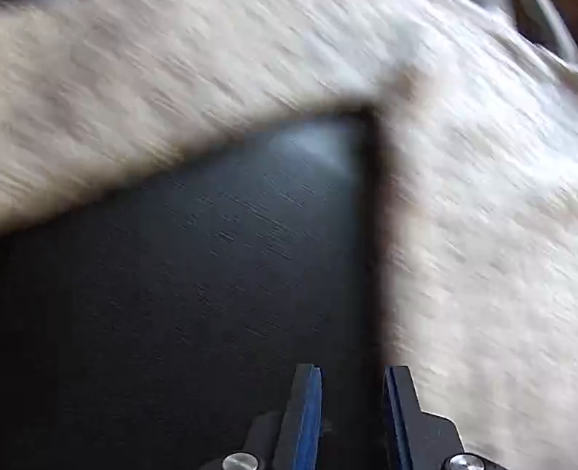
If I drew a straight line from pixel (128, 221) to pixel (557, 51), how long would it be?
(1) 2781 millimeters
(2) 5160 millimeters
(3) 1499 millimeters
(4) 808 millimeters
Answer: (4) 808 millimeters
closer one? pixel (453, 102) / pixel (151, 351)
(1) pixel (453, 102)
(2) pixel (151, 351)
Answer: (2) pixel (151, 351)
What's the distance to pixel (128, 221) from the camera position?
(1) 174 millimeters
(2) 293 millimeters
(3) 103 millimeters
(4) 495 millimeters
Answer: (1) 174 millimeters
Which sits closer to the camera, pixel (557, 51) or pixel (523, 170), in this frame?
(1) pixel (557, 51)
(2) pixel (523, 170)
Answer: (2) pixel (523, 170)
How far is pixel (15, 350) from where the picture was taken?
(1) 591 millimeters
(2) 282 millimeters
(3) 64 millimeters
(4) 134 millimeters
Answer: (4) 134 millimeters
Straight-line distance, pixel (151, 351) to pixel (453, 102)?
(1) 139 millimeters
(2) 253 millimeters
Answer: (2) 253 millimeters
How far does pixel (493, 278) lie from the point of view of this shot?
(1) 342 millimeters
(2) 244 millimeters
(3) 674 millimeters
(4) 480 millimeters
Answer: (2) 244 millimeters
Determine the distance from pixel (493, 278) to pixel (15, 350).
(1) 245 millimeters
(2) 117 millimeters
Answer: (1) 245 millimeters
